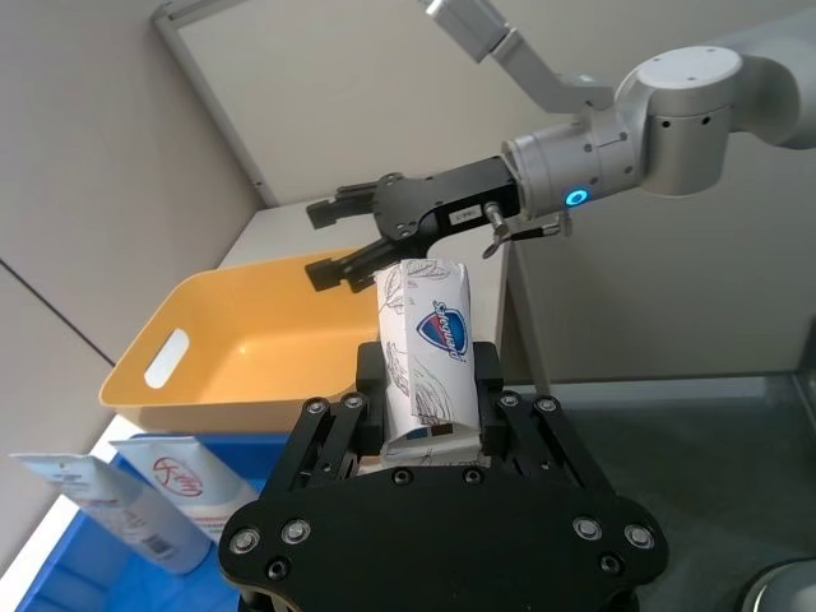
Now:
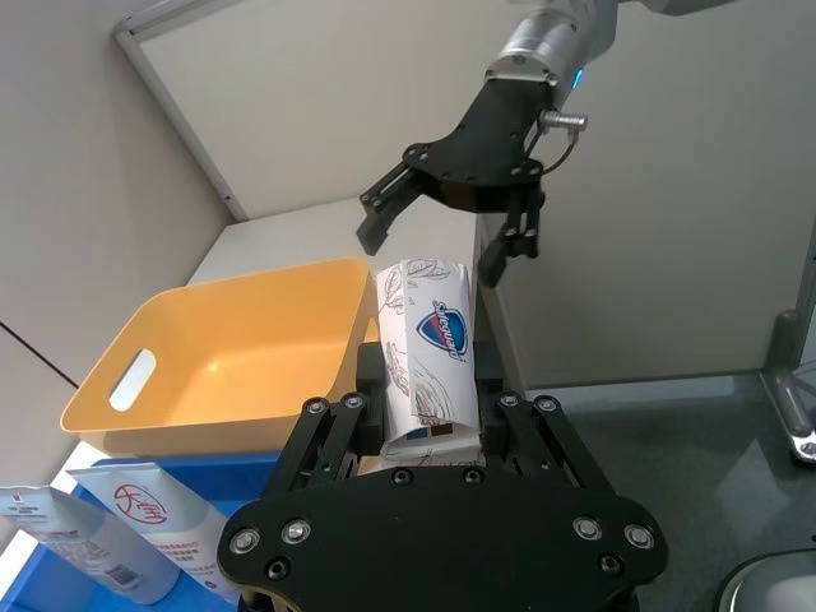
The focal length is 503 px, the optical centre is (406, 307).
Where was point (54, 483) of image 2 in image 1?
[94, 453]
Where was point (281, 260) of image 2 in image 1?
[310, 246]
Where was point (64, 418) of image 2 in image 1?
[102, 393]
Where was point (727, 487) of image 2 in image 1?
[753, 489]
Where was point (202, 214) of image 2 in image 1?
[233, 199]
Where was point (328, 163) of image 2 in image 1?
[358, 151]
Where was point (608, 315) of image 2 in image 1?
[637, 310]
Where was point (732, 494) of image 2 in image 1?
[758, 496]
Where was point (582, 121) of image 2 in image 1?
moved
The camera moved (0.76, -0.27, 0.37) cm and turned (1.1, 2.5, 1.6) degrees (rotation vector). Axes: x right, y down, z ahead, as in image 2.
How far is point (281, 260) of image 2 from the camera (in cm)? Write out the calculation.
In image 1: (310, 246)
Lens distortion: small
Without the rotation = (310, 246) rotated by (-1.1, -2.5, -1.6) degrees = (286, 258)
Shift in x = 286 - 281 = 5 px, too small to triangulate
Depth ~ 85.4 cm
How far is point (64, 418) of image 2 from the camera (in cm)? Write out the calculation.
In image 1: (102, 393)
Lens distortion: small
Without the rotation = (102, 393) rotated by (-1.1, -2.5, -1.6) degrees = (73, 415)
Shift in x = 73 - 64 = 9 px, too small to triangulate
Depth ~ 48.1 cm
